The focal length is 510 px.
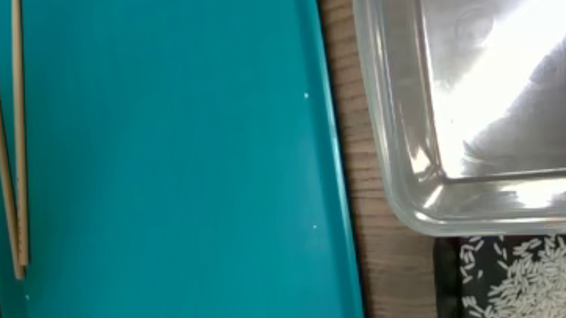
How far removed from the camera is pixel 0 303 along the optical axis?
39.6 centimetres

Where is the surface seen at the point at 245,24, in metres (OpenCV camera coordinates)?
(-0.024, -0.084, 0.327)

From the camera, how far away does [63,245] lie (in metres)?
0.39

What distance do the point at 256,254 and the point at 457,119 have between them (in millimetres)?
144

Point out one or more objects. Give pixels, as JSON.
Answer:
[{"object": "tub", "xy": [400, 112]}]

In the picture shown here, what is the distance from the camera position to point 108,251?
1.214ft

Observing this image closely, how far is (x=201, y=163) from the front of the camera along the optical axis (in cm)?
34.0

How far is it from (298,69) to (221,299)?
159 mm

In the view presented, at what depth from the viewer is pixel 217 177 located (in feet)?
1.10

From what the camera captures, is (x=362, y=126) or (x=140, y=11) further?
(x=140, y=11)

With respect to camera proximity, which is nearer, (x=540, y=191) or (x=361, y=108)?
(x=540, y=191)

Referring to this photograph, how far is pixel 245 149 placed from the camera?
1.079 ft

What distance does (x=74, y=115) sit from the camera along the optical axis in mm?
378

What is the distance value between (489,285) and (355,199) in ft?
0.28

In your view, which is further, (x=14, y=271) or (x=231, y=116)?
(x=14, y=271)

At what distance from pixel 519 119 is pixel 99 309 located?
31.2cm

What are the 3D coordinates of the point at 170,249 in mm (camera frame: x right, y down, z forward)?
(-80, 64, 351)

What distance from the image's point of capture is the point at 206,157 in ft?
1.11
